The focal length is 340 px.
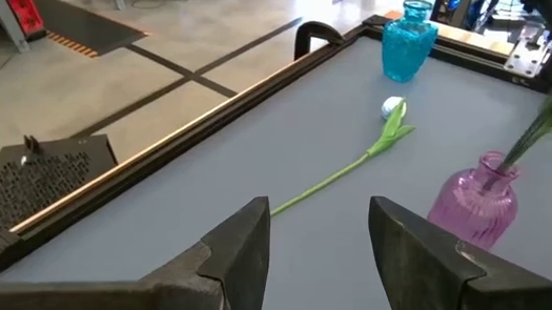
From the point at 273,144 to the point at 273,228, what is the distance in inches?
5.50

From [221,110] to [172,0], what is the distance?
317.1 centimetres

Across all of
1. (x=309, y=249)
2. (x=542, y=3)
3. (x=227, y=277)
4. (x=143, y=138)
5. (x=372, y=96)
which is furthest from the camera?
(x=143, y=138)

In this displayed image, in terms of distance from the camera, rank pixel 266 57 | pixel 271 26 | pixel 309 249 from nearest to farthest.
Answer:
1. pixel 309 249
2. pixel 266 57
3. pixel 271 26

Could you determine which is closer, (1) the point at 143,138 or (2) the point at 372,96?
(2) the point at 372,96

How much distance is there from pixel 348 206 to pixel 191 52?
232.6 cm

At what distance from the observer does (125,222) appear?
1.238 feet

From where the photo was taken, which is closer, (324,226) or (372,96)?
(324,226)

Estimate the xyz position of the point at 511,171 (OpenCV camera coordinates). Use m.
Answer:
(0.184, 0.013, 0.257)

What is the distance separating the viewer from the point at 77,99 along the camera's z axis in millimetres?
1985

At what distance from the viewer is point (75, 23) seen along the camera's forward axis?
9.068 feet

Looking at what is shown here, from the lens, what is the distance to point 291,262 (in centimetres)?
34.2

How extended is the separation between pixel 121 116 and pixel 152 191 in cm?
163.8

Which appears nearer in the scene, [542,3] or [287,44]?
[542,3]

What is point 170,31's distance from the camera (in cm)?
271.9

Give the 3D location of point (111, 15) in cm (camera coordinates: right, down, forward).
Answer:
(-139.5, -119.3, 293.6)

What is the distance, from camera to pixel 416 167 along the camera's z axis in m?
0.44

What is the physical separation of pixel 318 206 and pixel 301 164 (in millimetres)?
72

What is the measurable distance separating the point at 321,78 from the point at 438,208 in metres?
0.36

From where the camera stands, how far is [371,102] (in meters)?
0.55

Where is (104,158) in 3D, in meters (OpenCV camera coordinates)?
(-0.415, 0.008, 0.839)

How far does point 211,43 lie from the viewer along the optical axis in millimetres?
2579

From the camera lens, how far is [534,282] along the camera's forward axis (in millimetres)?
55
